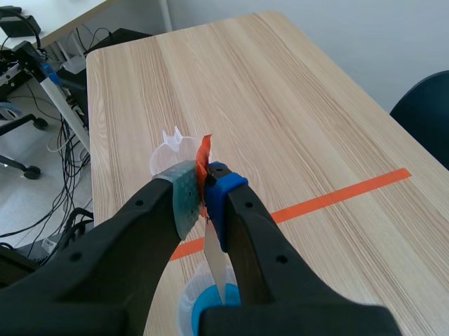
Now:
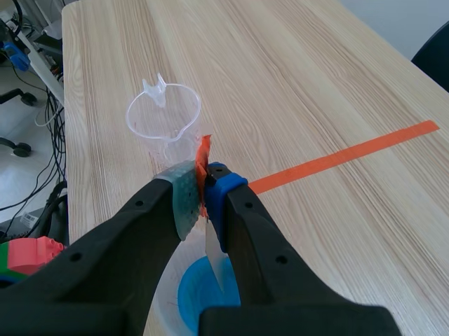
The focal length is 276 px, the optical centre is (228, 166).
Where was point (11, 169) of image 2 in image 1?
[20, 191]
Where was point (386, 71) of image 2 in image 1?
[368, 122]
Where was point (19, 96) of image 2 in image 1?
[31, 121]
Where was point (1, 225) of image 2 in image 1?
[21, 249]
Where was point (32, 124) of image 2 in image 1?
[43, 149]
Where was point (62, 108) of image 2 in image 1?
[74, 135]
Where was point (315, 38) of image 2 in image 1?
[308, 91]
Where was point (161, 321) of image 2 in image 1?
out of view
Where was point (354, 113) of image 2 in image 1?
[340, 160]
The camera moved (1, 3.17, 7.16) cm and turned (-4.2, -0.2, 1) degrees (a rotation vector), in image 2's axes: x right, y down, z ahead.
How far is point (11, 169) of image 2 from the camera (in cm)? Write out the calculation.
Match in image 1: (20, 191)
Lens distortion: too large to triangulate
Estimated depth ~ 138.6 cm
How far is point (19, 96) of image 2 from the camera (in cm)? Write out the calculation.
Match in image 1: (31, 121)
Lens distortion: too large to triangulate
Estimated depth ~ 167.4 cm
